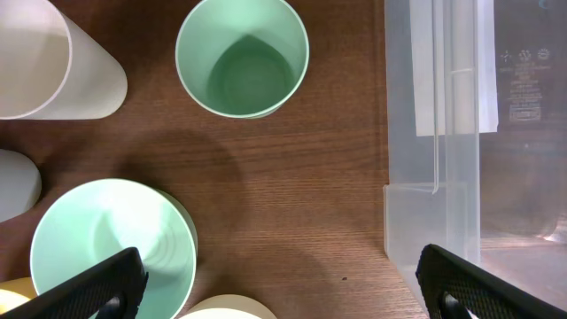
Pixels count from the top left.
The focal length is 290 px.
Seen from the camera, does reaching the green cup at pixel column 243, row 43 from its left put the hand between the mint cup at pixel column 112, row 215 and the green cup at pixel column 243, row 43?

yes

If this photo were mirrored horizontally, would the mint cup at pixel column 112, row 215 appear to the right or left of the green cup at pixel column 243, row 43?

right

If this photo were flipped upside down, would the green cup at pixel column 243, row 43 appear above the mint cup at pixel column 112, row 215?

no

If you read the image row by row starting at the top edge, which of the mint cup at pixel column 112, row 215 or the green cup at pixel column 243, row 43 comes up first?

the green cup

